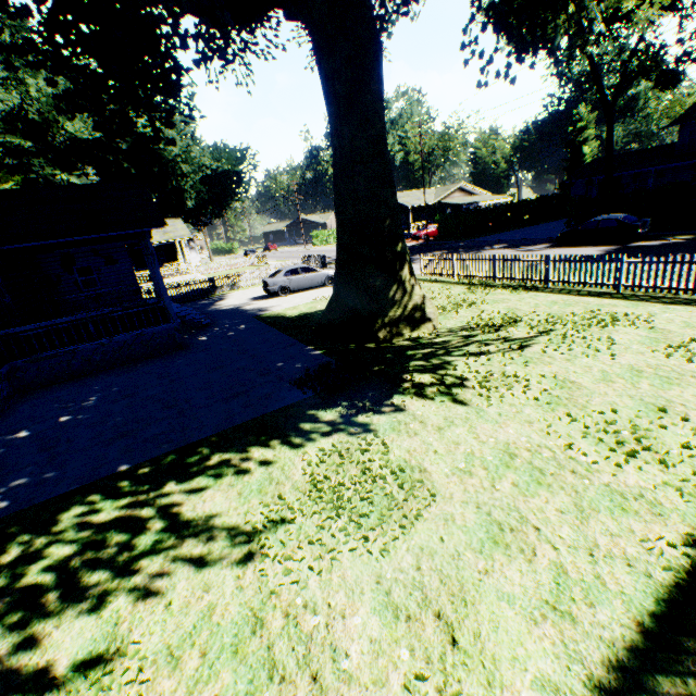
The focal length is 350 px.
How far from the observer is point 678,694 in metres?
2.61

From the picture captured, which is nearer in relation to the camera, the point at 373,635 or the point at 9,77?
the point at 373,635

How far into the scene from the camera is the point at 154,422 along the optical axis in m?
8.02

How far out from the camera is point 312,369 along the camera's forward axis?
9648 millimetres

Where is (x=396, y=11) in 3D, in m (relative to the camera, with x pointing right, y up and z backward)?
(1.78, 12.41, -12.84)

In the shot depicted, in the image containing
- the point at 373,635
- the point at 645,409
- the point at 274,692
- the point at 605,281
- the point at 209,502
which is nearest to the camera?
the point at 274,692

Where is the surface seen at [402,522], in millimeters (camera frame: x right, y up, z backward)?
(698, -2220, -4426)

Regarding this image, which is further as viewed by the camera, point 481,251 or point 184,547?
point 481,251

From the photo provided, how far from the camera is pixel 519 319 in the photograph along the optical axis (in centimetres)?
1107

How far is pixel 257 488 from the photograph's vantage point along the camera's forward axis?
5410 millimetres

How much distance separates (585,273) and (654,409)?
29.2ft

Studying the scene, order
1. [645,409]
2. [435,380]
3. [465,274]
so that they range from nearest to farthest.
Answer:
[645,409]
[435,380]
[465,274]

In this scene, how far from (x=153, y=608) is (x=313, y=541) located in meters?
1.84

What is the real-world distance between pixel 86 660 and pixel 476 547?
4.16 metres

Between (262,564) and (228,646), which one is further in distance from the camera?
(262,564)

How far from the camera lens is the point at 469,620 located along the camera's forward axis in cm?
328

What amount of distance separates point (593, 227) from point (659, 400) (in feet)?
68.7

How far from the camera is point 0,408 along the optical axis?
9.77 m

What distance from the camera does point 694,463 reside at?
463cm

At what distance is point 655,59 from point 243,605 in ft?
129

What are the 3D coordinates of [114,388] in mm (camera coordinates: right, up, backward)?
(-7012, -1226, -10461)

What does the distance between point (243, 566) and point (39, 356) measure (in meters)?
11.4

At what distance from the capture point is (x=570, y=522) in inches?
161
